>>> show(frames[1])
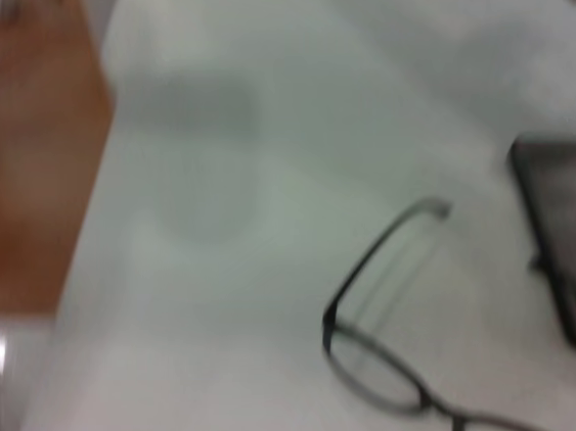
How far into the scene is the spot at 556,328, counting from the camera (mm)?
384 mm.
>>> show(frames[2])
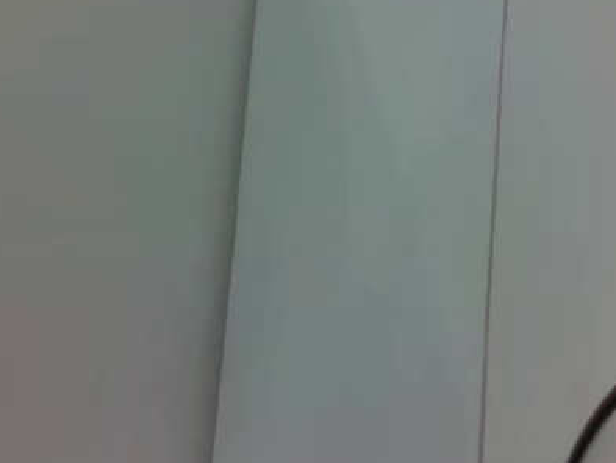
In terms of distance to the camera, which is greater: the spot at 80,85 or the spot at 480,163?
The spot at 80,85.
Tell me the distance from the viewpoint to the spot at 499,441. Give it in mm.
719 mm.
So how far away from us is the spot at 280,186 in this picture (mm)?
986 mm.
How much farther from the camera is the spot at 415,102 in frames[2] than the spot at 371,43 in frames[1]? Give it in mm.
320 mm.
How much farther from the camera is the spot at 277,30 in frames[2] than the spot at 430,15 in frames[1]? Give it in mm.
482 mm.
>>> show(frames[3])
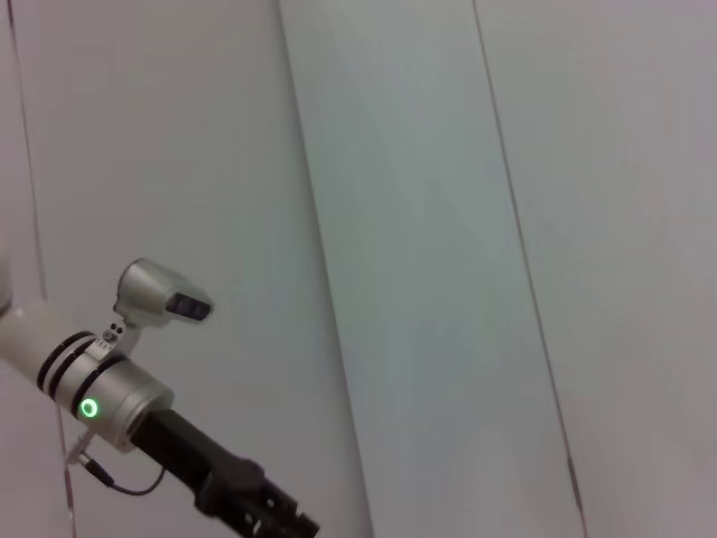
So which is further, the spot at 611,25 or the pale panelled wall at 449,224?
The pale panelled wall at 449,224.
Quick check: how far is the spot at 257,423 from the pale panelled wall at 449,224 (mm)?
377 mm.
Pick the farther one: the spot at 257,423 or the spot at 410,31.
The spot at 257,423.
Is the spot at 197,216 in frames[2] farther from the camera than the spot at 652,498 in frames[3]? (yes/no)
Yes.
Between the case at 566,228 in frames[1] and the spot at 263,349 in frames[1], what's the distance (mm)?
222 mm.
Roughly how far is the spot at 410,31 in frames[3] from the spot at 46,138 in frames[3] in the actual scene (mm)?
450 mm.
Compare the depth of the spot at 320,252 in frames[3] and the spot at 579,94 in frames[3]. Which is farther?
The spot at 320,252 in frames[3].
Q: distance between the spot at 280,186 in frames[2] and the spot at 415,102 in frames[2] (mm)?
207 mm.
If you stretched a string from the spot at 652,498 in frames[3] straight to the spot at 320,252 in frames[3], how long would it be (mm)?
550 mm.
